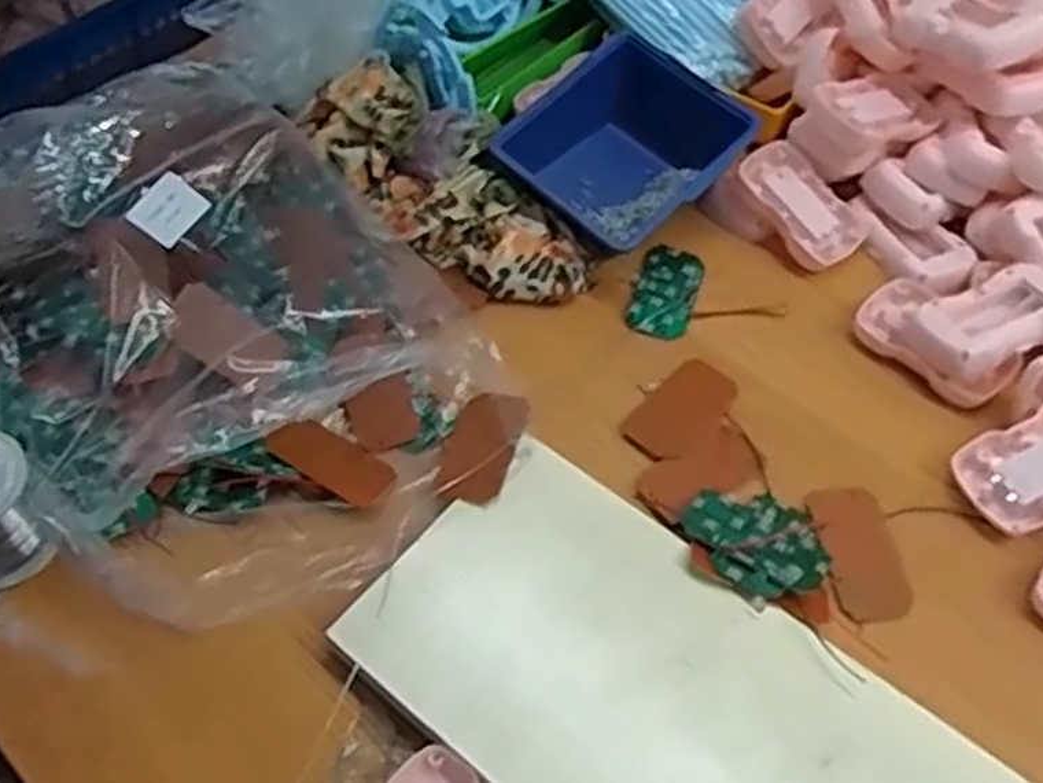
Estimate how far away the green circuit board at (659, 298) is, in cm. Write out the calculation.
Edges: (677, 249), (652, 337)
True span ≈ 5.9 cm
Span in pixels = √((677 - 652)² + (337 - 249)²) = 91 px
Focal length ≈ 970 px
Distance from the camera = focal length × true span / span in pixels = 970 × 5.9 / 91 = 62.9 cm
